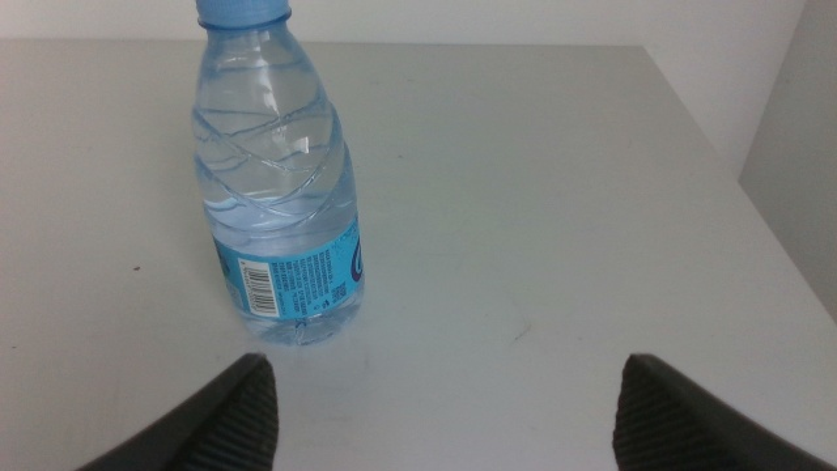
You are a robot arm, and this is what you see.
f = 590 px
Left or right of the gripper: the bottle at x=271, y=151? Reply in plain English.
left
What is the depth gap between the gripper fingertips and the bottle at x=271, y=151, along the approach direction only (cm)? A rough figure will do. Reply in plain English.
The bottle at x=271, y=151: 12 centimeters.
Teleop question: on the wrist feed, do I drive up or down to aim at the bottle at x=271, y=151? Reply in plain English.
Direction: up.
